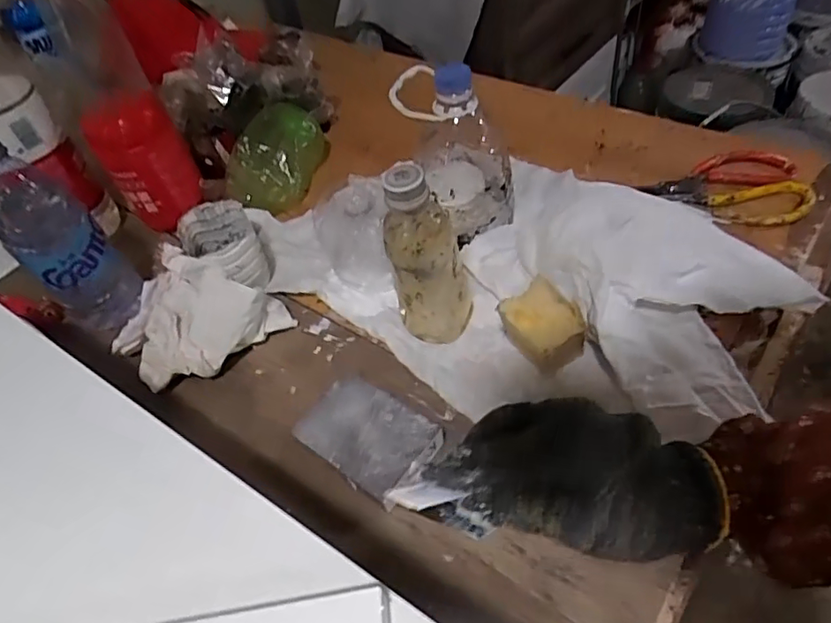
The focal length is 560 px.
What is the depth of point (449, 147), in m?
0.49
